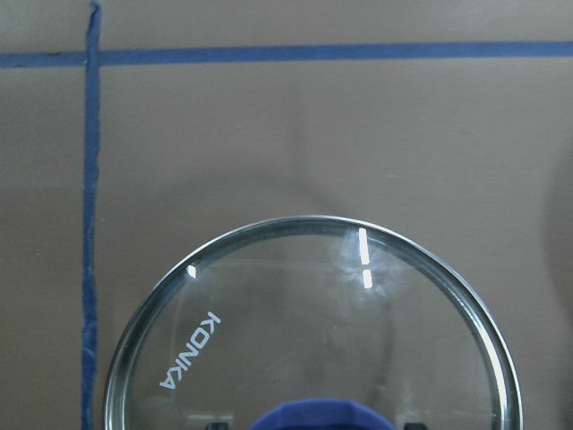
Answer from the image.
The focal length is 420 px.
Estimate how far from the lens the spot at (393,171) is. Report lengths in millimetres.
~254 mm

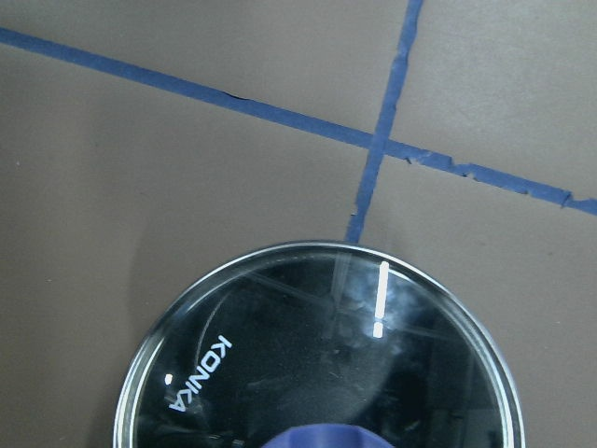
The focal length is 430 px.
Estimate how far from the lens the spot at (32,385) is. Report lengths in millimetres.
~275 mm

